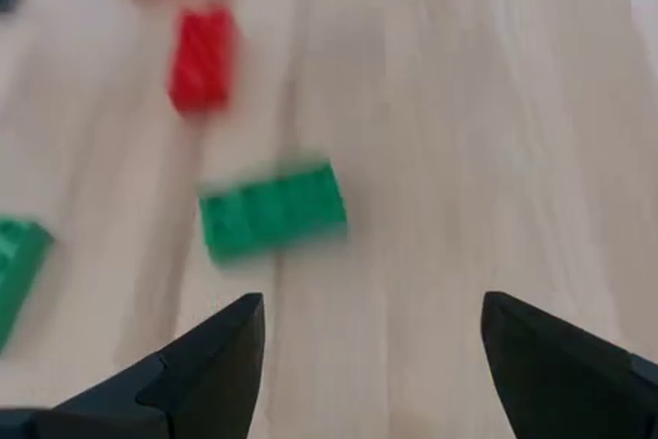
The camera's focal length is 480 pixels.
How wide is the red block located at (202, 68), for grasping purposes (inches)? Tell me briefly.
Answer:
About 1.2 in across.
